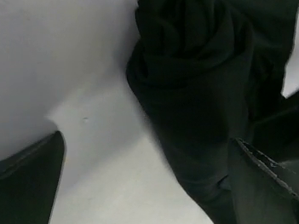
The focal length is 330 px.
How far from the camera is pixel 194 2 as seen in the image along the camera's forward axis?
14.9 centimetres

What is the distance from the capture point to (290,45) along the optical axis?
0.773 feet

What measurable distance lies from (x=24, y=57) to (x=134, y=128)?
7.8 cm

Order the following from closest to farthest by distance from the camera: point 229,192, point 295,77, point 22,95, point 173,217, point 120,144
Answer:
point 22,95 < point 120,144 < point 229,192 < point 173,217 < point 295,77

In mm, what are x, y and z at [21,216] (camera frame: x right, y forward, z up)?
(-41, 108, -33)

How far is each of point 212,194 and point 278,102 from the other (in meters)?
0.078

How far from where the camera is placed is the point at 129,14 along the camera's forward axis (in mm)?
149

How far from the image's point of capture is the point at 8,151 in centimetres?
13.6

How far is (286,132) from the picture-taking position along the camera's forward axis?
0.223m

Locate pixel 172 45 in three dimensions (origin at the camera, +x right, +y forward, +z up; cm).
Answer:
(1.0, 14.7, 2.9)

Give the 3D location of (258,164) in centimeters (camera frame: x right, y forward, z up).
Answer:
(3.5, 10.8, -1.7)

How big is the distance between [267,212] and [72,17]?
0.322 feet

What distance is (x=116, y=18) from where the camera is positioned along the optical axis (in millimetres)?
145

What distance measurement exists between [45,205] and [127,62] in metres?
0.073

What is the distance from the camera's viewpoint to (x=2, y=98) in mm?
124

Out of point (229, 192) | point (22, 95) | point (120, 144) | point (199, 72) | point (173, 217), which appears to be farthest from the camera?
point (173, 217)

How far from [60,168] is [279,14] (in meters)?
0.166

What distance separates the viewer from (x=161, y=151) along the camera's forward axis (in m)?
0.215

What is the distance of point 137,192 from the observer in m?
0.216

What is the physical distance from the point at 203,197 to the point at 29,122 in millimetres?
121

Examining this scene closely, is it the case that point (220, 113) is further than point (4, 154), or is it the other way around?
point (220, 113)

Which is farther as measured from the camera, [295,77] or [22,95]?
[295,77]

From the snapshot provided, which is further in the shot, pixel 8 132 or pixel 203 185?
pixel 203 185
